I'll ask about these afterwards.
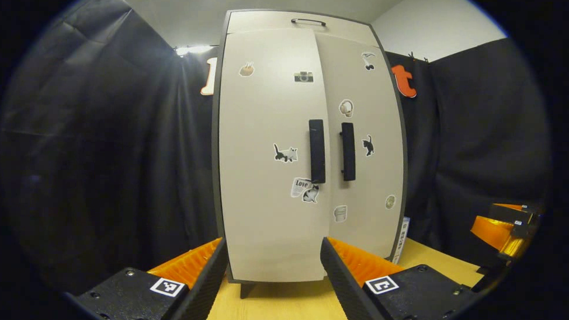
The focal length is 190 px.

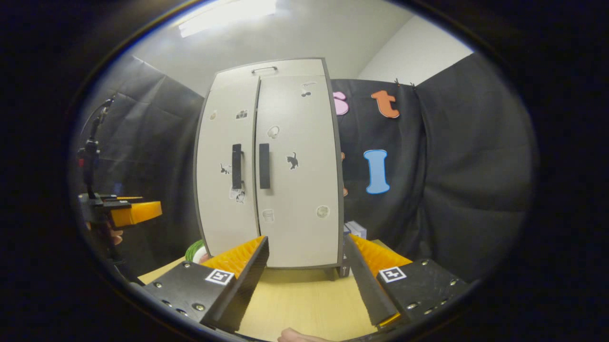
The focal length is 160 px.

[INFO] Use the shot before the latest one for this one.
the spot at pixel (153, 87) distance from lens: 69.0 centimetres.
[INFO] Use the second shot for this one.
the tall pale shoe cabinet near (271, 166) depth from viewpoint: 46.3 centimetres.
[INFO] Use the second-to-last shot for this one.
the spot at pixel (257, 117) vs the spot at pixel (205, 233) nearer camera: The spot at pixel (257, 117).
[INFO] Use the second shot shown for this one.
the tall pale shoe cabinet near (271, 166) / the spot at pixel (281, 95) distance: 29.8 centimetres.
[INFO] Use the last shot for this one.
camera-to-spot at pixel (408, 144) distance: 87.9 centimetres.
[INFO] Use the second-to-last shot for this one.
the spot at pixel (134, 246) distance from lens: 48.2 centimetres.
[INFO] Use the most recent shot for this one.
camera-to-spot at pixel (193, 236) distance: 66.0 centimetres.
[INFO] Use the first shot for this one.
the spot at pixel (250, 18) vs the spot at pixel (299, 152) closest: The spot at pixel (299, 152).
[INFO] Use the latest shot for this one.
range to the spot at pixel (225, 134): 44.5 centimetres.
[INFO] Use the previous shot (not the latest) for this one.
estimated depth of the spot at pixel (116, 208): 44.1 centimetres.
